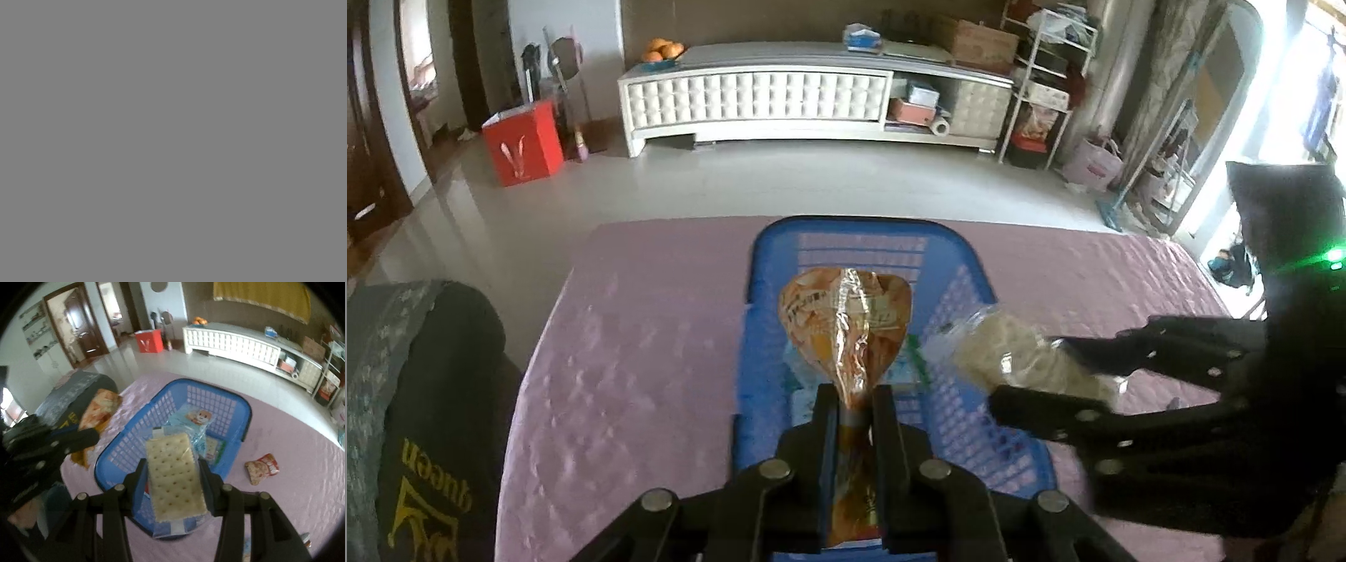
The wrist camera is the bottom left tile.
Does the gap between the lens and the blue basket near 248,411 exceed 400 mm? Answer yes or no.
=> no
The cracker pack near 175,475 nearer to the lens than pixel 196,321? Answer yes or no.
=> yes
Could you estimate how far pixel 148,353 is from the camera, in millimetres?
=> Estimated at 1690 mm.
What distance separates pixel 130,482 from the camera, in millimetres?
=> Somewhere near 74 mm.
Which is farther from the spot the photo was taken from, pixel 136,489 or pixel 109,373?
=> Pixel 109,373 lies farther out.
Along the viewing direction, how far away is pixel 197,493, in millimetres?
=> Its depth is about 83 mm.
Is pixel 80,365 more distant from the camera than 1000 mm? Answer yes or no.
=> yes
